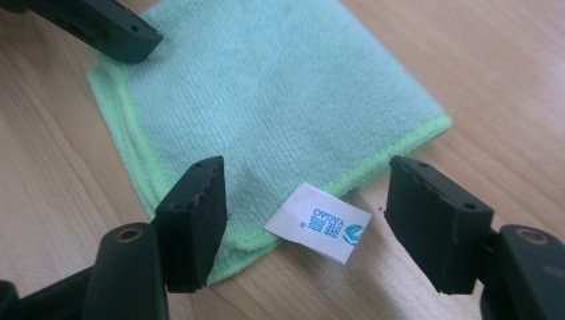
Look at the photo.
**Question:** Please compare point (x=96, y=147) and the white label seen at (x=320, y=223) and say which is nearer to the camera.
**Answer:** white label seen at (x=320, y=223)

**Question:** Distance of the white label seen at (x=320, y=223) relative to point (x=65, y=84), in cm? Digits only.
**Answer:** 15.2

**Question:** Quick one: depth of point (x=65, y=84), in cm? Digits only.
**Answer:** 15.3

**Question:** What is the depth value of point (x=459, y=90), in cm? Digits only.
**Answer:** 14.5

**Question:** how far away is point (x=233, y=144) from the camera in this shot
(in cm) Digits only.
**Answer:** 11.5

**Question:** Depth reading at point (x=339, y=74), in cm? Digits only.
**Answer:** 12.7

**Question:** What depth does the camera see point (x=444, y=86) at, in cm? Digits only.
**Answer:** 14.6

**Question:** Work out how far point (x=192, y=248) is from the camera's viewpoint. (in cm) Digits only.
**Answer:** 6.6

